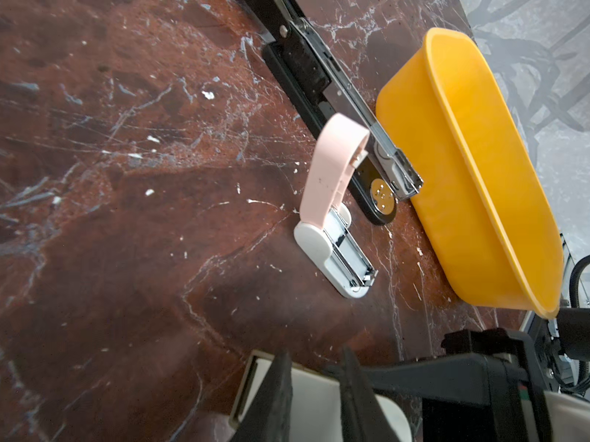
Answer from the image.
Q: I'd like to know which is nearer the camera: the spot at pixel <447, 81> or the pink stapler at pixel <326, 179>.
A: The pink stapler at pixel <326, 179>
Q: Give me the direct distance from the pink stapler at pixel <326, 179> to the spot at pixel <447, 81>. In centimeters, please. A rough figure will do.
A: 26 centimetres
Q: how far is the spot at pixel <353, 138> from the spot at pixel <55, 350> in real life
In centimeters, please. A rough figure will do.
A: 13 centimetres
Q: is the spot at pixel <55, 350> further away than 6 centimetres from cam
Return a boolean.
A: True
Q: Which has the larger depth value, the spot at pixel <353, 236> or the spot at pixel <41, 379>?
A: The spot at pixel <353, 236>
